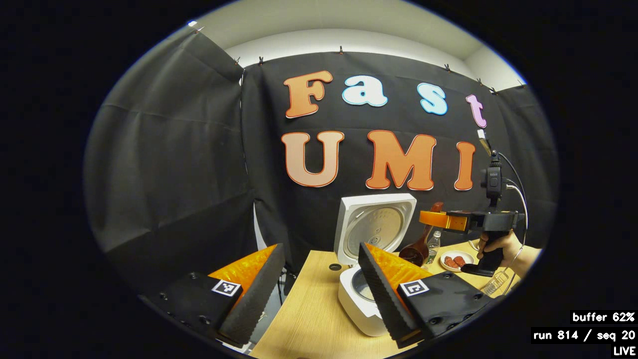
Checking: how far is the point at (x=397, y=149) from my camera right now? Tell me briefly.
The camera is 68.4 cm from the point at (x=397, y=149).
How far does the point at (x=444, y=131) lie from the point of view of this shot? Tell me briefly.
Somewhere near 61.1 cm.
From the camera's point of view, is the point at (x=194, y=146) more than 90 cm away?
No.
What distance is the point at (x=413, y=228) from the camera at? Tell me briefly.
It's about 70.1 cm away.
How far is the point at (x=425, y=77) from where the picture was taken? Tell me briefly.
Somewhere near 58.7 cm.
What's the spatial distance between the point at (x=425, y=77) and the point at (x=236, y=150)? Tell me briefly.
They're about 121.0 cm apart.
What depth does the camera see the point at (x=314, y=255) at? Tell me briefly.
It's roughly 73.7 cm from the lens.
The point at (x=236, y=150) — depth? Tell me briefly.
Roughly 78.4 cm.
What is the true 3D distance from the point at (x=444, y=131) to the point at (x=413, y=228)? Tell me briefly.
I'd say 61.9 cm.
